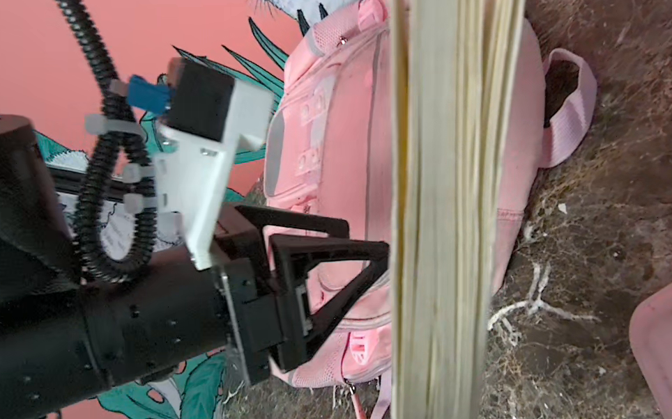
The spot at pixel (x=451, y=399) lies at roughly 7 cm from the camera.
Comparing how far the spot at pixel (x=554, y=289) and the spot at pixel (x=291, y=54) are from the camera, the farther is the spot at pixel (x=291, y=54).
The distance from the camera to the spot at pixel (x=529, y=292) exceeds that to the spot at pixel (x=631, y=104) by 4 cm.
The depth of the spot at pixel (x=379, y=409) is 41 cm.
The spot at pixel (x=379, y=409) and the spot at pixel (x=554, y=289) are 21 cm apart.
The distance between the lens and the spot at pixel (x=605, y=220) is 25 cm.
